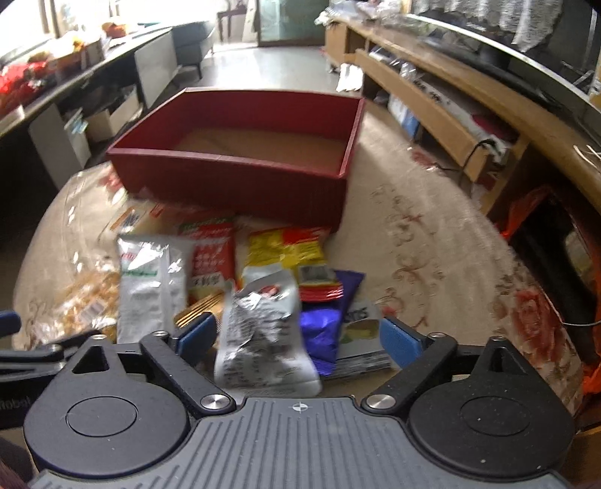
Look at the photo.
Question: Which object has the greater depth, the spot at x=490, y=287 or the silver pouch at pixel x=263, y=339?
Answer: The spot at x=490, y=287

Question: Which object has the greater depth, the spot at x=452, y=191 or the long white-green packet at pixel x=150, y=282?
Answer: The spot at x=452, y=191

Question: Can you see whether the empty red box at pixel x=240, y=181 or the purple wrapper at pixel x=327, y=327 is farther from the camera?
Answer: The empty red box

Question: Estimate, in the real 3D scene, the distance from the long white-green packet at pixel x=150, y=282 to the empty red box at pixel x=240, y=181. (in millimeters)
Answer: 110 mm

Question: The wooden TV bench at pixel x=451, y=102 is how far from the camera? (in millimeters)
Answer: 401 mm

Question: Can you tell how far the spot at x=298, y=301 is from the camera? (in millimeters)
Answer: 177 mm

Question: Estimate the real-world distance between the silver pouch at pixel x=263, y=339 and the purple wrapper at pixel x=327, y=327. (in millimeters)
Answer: 42 mm

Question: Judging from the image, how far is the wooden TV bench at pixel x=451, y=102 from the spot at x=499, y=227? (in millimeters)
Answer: 240 mm

